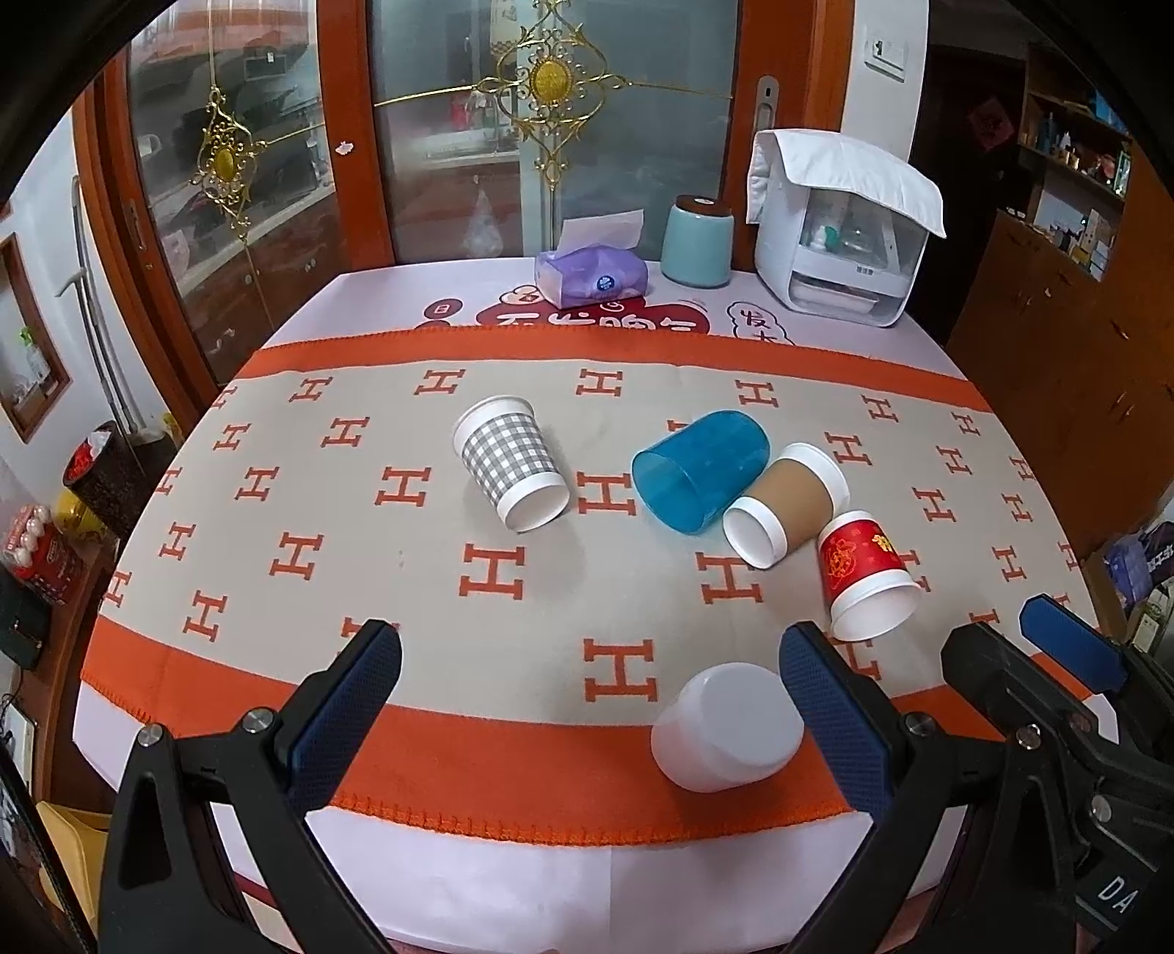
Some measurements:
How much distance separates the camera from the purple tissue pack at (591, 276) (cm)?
54.7cm

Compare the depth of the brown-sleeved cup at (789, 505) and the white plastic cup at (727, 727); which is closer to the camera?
The white plastic cup

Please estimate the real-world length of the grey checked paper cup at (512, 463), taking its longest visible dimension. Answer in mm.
104mm

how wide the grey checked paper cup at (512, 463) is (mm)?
57mm

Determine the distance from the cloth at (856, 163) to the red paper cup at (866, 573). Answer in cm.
56.0cm

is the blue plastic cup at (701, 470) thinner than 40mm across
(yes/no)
No

